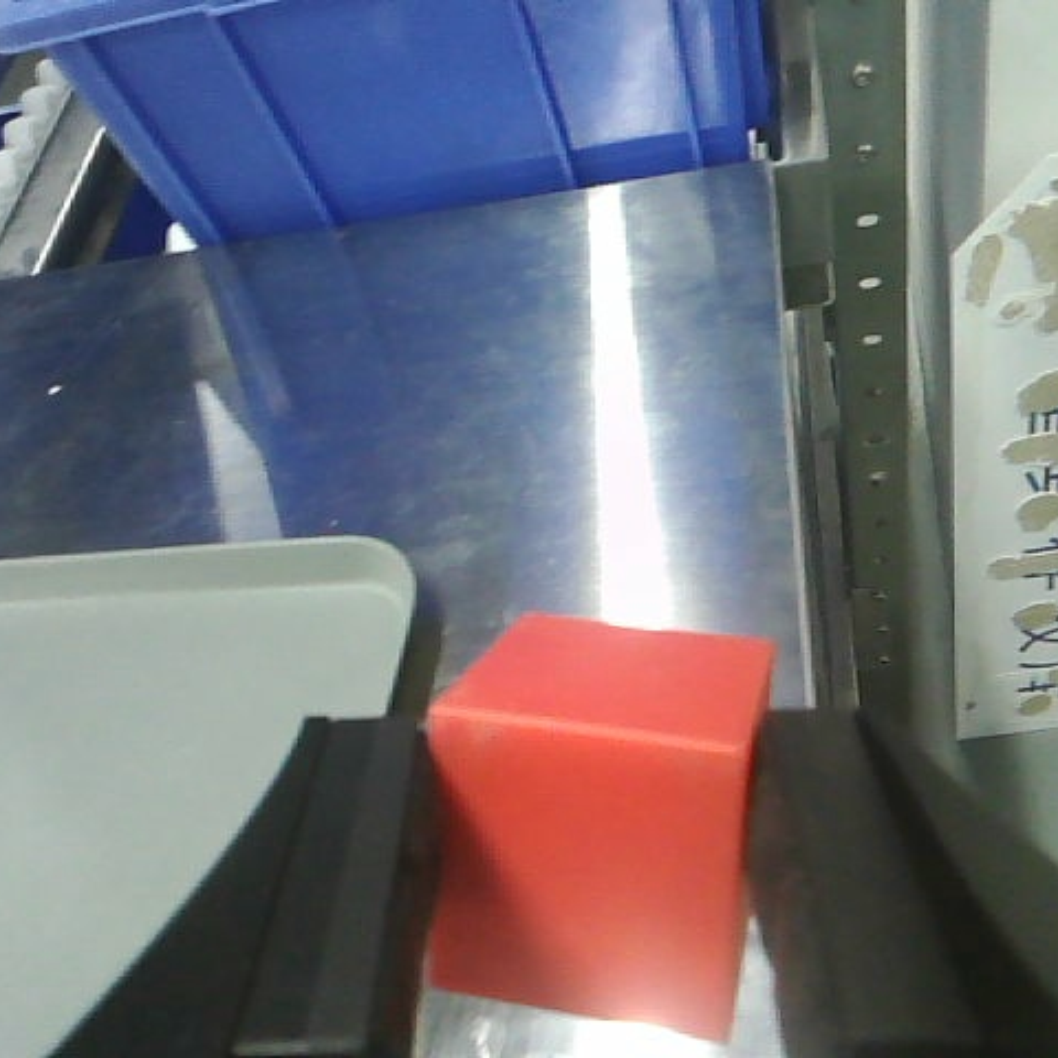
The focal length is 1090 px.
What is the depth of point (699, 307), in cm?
43.9
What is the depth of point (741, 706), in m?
0.11
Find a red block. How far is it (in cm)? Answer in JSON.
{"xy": [594, 849], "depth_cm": 10.8}
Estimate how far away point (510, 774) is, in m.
0.11
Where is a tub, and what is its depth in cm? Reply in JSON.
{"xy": [395, 100], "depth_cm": 50.3}
